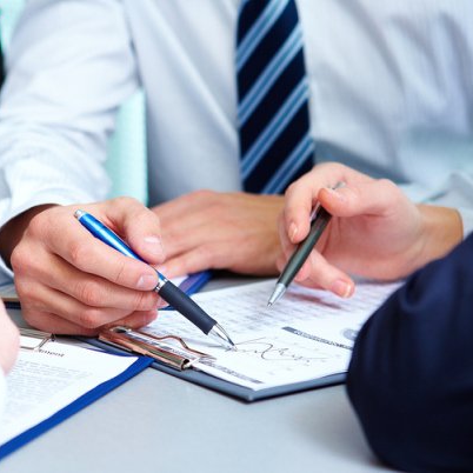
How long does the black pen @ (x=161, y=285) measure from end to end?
around 15.7cm

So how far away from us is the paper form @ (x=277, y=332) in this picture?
around 102.3cm

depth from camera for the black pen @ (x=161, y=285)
around 100.7cm

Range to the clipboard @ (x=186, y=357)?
around 96.9cm

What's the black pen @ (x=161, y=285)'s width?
around 1.2cm

